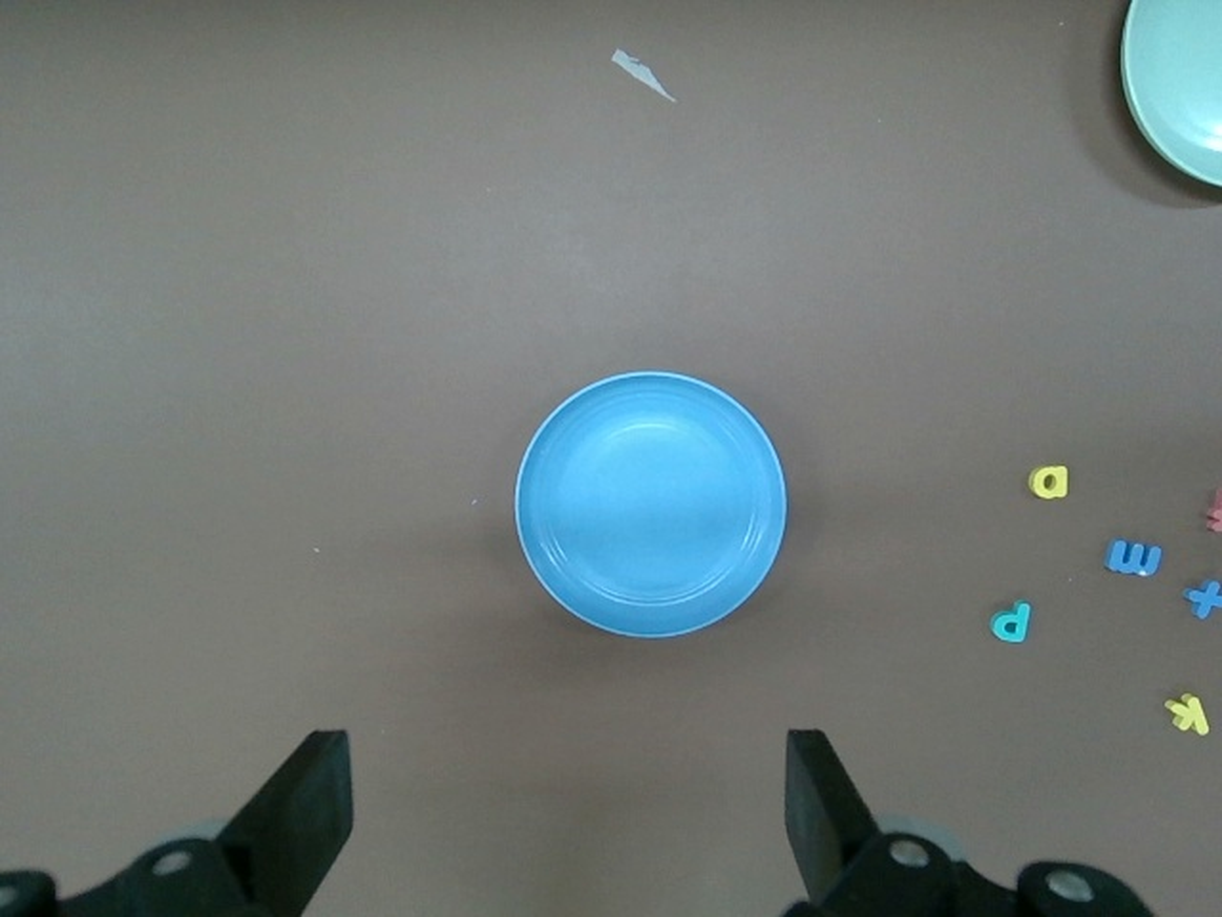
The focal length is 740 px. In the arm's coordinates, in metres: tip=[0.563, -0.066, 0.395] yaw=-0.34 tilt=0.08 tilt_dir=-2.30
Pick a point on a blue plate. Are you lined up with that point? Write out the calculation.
Blue plate: pixel (652, 482)
Spot straight below the gripper: (619, 464)
Gap right in the picture ~ 0.024 m
Gap up in the picture ~ -0.014 m
Picture right, in the arm's axes = (cos(yaw), sin(yaw)) = (cos(-0.34), sin(-0.34)) = (0.943, -0.333)
Picture up, in the arm's axes = (-sin(yaw), cos(yaw)) = (0.333, 0.943)
Move = gap right * picture right + gap up * picture up = 0.024 * (0.943, -0.333) + (-0.014) * (0.333, 0.943) = (0.018, -0.021) m
New position = tip + move = (0.563, -0.066) + (0.018, -0.021) = (0.581, -0.087) m
Length of the move = sqrt(0.018**2 + (-0.021)**2) = 0.028 m
Lined up (within 0.02 m)? 0.028 >= 0.02, so no
